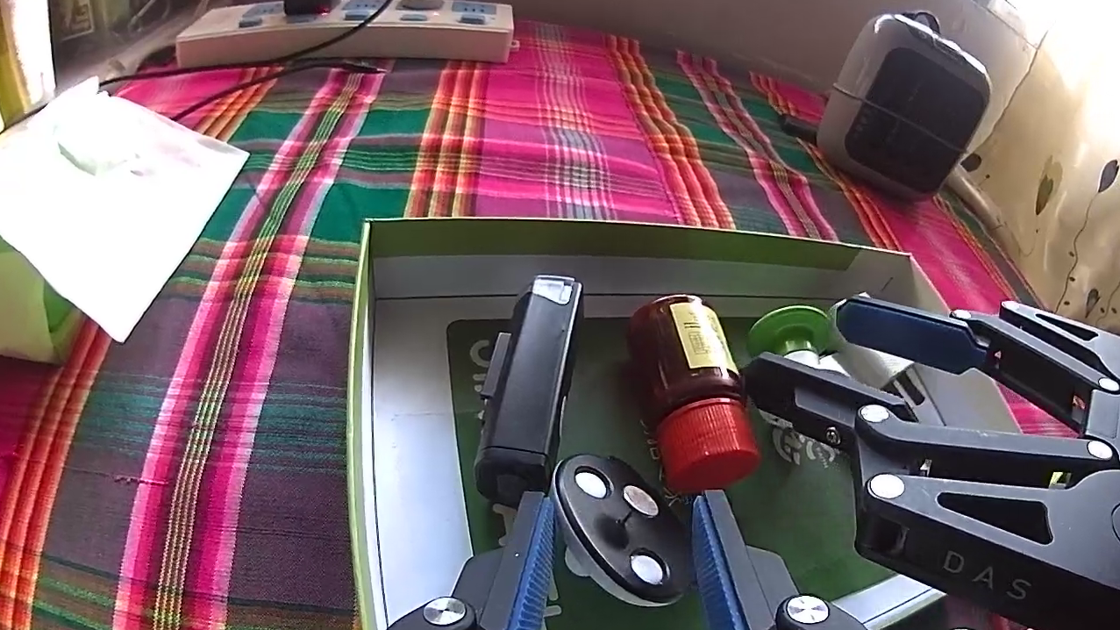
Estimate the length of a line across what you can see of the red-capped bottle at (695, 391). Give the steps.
Real span ≈ 3.1 cm
Edges: (640, 406), (740, 380)
Span in the image = sqrt((740 - 640)^2 + (406 - 380)^2) = 103 px
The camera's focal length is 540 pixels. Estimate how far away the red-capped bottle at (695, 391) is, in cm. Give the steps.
Distance from the camera = focal length * real span / span in the image = 540 * 3.1 / 103 = 16.3 cm
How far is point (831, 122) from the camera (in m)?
0.35
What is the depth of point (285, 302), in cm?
16.4
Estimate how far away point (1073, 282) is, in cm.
44.0
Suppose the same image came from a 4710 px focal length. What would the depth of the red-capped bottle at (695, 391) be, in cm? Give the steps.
Distance from the camera = focal length * real span / span in the image = 4710 * 3.1 / 103 = 141.8 cm
